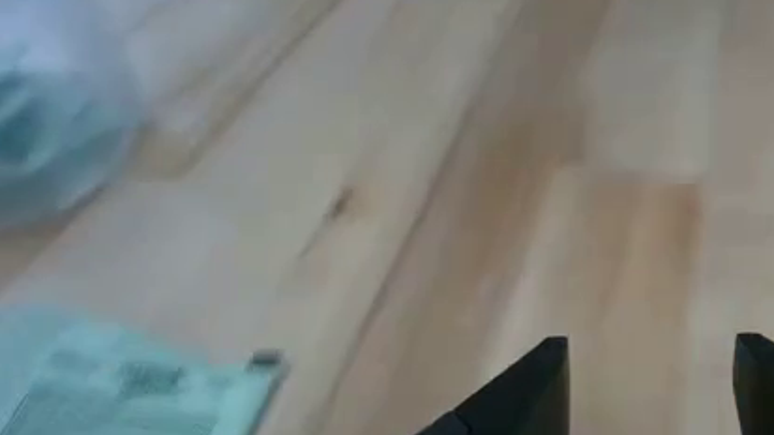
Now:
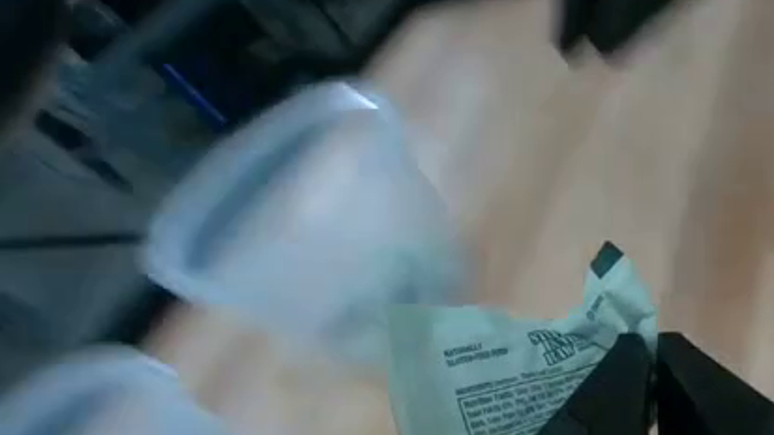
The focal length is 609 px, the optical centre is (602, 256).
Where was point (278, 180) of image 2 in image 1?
out of view
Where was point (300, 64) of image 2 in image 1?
out of view
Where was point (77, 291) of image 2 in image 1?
out of view
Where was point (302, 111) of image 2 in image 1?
out of view
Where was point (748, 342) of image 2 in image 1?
[520, 262]
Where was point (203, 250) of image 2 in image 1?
out of view
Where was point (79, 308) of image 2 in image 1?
out of view
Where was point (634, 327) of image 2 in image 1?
moved
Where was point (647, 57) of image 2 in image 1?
out of view
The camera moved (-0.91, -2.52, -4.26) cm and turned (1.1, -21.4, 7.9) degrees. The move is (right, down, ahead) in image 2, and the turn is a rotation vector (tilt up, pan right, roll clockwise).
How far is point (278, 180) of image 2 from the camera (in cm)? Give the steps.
In image 1: out of view, so can't triangulate
Estimated depth ≈ 27.1 cm
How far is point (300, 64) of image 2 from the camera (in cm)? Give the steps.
In image 1: out of view, so can't triangulate
Estimated depth ≈ 48.8 cm
